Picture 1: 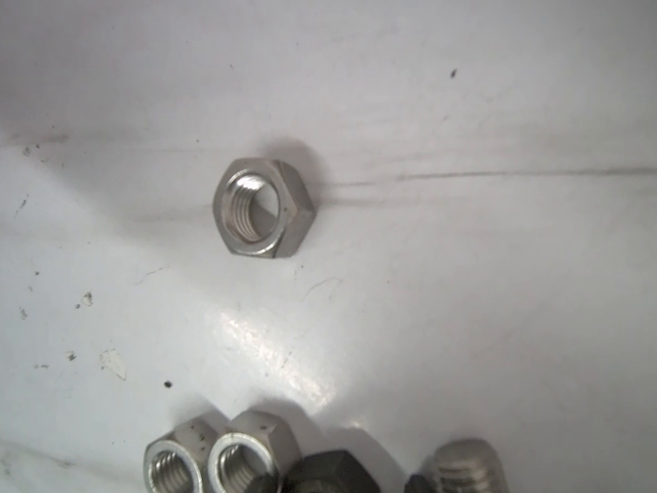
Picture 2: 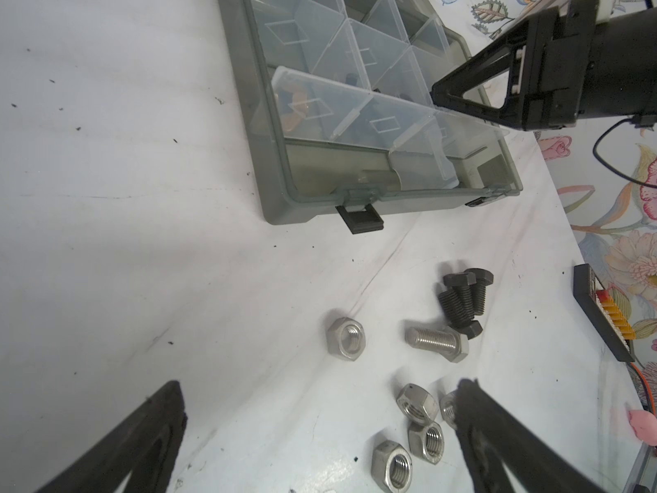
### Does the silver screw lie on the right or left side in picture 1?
Right.

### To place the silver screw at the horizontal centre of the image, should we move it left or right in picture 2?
Left.

